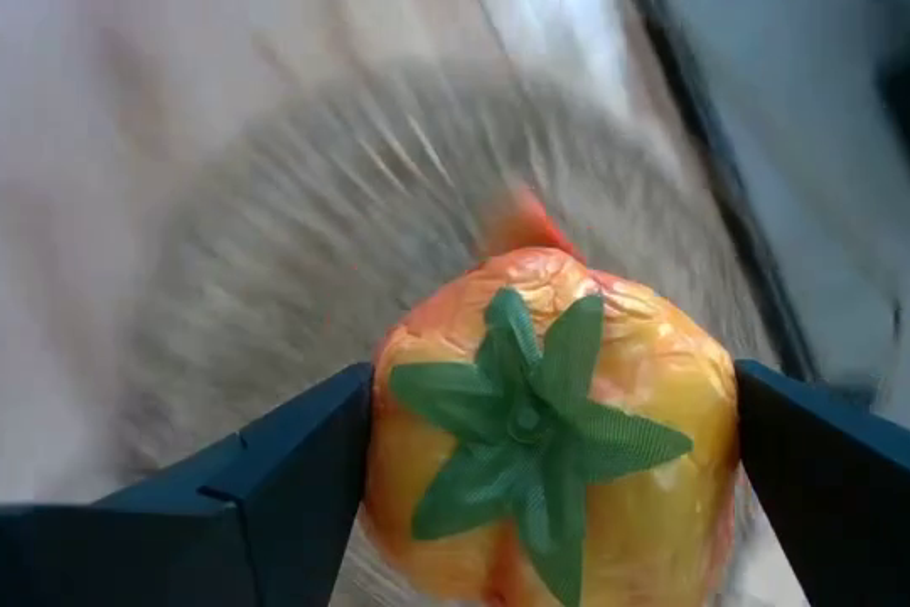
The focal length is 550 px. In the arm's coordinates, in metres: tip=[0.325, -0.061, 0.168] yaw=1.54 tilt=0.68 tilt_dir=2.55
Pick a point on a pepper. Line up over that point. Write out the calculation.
Pepper: pixel (551, 424)
Spot straight below the gripper: (570, 397)
Offset right in the image ≈ -0.013 m
Offset up in the image ≈ -0.004 m
Image right, in the arm's axes = (cos(yaw), sin(yaw)) = (cos(1.54), sin(1.54)) = (0.031, 1.000)
Image up, in the arm's axes = (-sin(yaw), cos(yaw)) = (-1.000, 0.031)
Move = offset right × image right + offset up × image up = -0.013 × (0.031, 1.000) + (-0.004) × (-1.000, 0.031) = (0.004, -0.013) m
Goal = tip + move = (0.325, -0.061) + (0.004, -0.013) = (0.329, -0.074) m
Distance to move = √(0.004² + (-0.013)²) = 0.014 m
Lined up already (within 0.02 m)? 0.014 < 0.02, so yes
